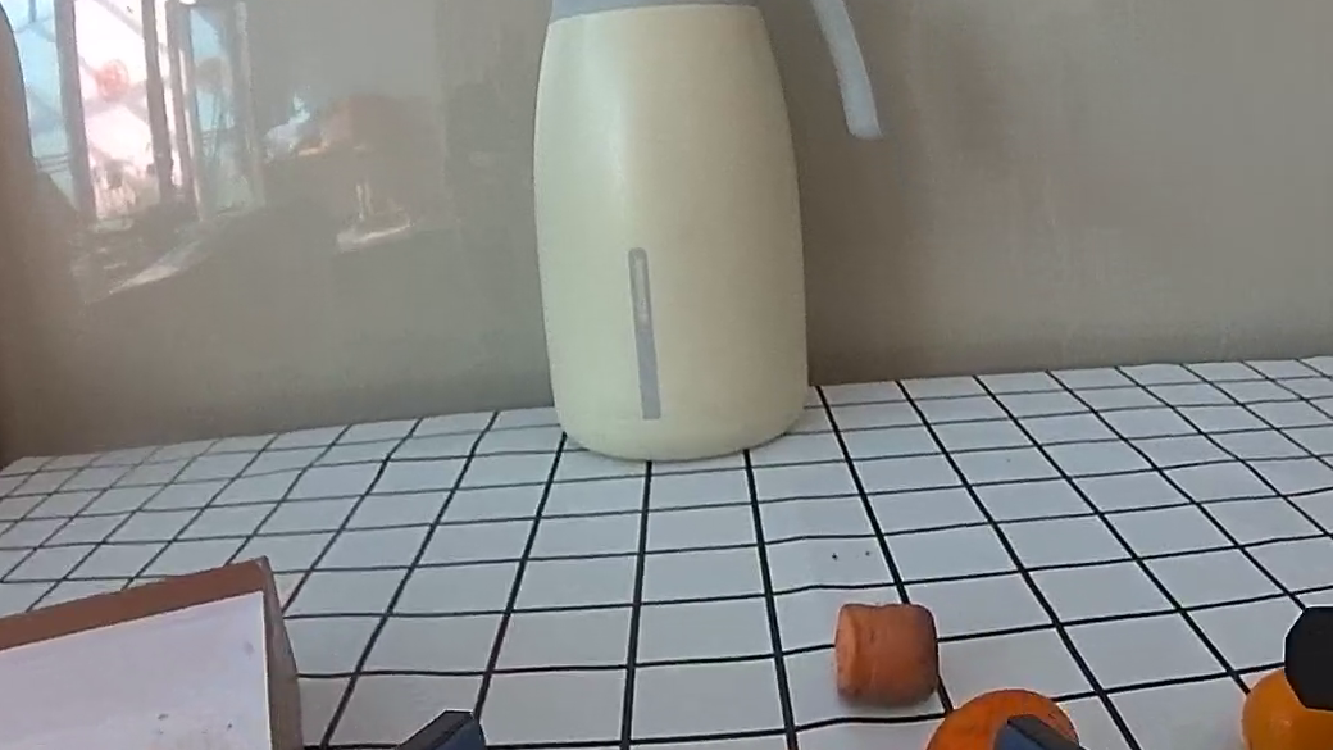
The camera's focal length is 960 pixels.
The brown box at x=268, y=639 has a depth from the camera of 233 mm.
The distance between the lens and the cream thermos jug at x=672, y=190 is 411 mm.
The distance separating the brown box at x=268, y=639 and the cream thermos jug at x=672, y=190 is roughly 267 mm.
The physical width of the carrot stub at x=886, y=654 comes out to 29 mm.
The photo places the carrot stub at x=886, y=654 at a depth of 260 mm.
